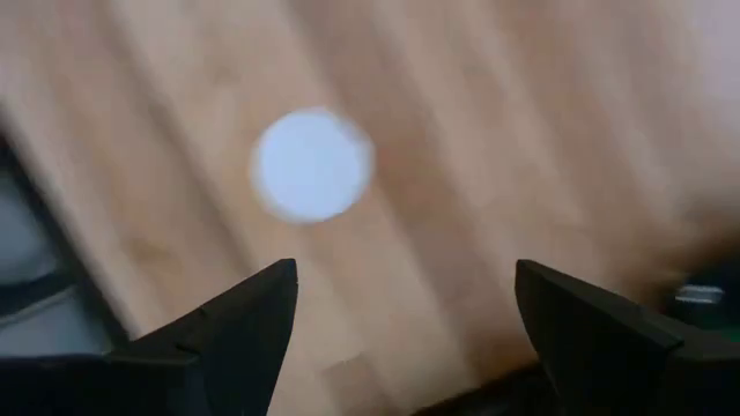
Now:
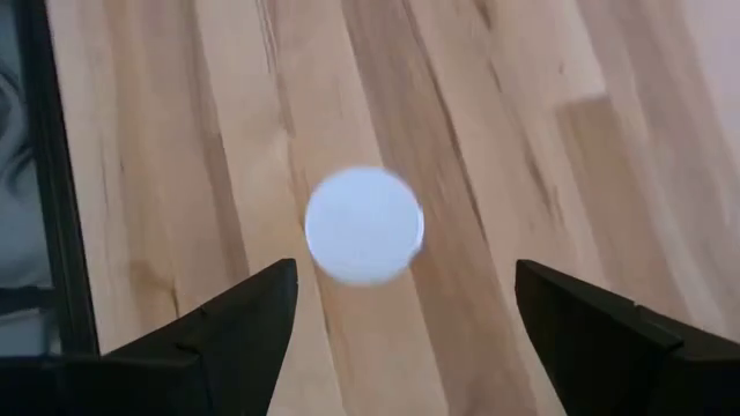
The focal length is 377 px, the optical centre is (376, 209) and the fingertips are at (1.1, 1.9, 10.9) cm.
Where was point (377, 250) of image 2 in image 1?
[328, 187]
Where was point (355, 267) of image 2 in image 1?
[317, 207]
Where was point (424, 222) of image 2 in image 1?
[375, 147]
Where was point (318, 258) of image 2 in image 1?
[284, 203]
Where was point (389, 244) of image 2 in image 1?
[337, 179]
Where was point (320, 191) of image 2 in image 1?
[269, 135]
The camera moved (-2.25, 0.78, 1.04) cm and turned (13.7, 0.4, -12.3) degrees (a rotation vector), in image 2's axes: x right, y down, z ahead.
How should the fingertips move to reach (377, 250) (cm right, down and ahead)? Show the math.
Match in image 1: (328, 187)
Lens distortion: small
Corrected for the turn = (328, 187) rotated by (-13.7, -0.4, 12.3) degrees = (321, 267)
Parallax in x = 321 - 377 = -56 px
Pixels from centre = 321 - 376 = -55 px
Depth = (focal length × move right - pixels from centre × move ahead) / parallax = (377 × (-2.25) - (-55) × 1.04) / (-56) = (-848.25 - (-57.2)) / (-56) = -791.05 / (-56) = 14.1 cm
Right of the camera = (x - centre x) × depth / focal length = (377 - 376) × 14.1 / 377 = 0.0 cm
Down from the camera = (y - centre y) × depth / focal length = (250 - 209) × 14.1 / 377 = 1.5 cm
Offset = (right, down, depth) - fingertips = (0.0, 1.5, 14.1) - (1.1, 1.9, 10.9) = (-1.1, -0.4, 3.2) cm
Between the fingers? no
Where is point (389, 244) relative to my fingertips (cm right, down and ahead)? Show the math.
Match in image 1: (337, 179)
Lens distortion: small
Corrected for the turn = (337, 179) rotated by (-13.7, -0.4, 12.3) degrees = (332, 261)
Parallax in x = 332 - 389 = -57 px
Pixels from centre = 332 - 376 = -44 px
Depth = (focal length × move right - pixels from centre × move ahead) / parallax = (377 × (-2.25) - (-44) × 1.04) / (-57) = (-848.25 - (-45.76)) / (-57) = -802.49 / (-57) = 14.1 cm
Right of the camera = (x - centre x) × depth / focal length = (389 - 376) × 14.1 / 377 = 0.5 cm
Down from the camera = (y - centre y) × depth / focal length = (244 - 209) × 14.1 / 377 = 1.3 cm
Offset = (right, down, depth) - fingertips = (0.5, 1.3, 14.1) - (1.1, 1.9, 10.9) = (-0.6, -0.6, 3.2) cm
Between the fingers? no
